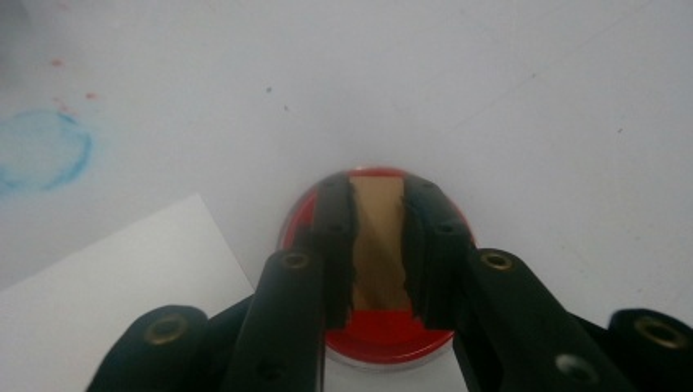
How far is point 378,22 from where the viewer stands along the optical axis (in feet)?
0.692

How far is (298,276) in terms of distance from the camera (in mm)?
68

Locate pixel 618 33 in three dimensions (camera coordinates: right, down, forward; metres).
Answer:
(0.173, -0.103, 0.223)

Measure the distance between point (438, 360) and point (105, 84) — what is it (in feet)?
0.662

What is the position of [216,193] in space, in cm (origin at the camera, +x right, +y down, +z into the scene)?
(-5.7, -0.1, 15.8)

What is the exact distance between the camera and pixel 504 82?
0.198 m

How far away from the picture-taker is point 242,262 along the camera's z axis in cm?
14.6

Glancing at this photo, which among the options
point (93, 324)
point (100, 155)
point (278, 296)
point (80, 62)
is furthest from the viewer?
point (80, 62)

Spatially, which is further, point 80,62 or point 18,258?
point 80,62

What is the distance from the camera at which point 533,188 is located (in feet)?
0.562

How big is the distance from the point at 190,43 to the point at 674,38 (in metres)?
0.296

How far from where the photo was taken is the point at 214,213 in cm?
15.4

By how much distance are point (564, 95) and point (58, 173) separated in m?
0.258

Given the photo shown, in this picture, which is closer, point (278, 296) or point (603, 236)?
point (278, 296)

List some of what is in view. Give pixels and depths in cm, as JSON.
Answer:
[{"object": "tan block", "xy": [378, 237], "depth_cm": 9.7}]

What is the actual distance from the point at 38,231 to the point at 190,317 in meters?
0.130

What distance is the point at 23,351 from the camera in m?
0.127

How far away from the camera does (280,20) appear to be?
0.205m
